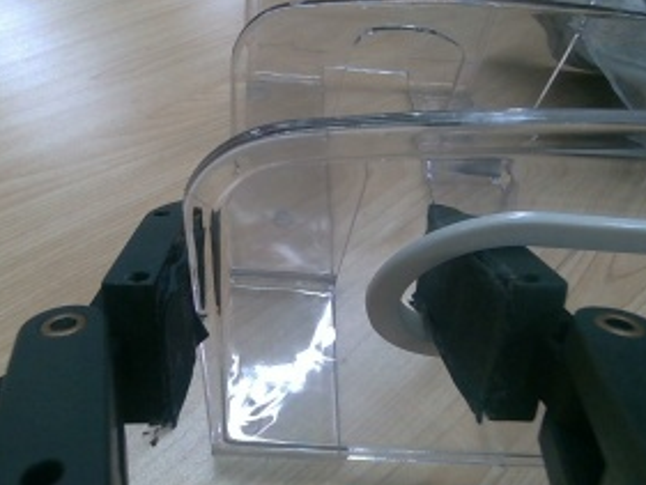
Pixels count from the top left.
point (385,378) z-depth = 0.201 metres
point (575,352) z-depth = 0.074 metres
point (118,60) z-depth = 0.317 metres
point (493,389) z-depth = 0.084 metres
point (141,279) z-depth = 0.077 metres
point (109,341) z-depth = 0.070 metres
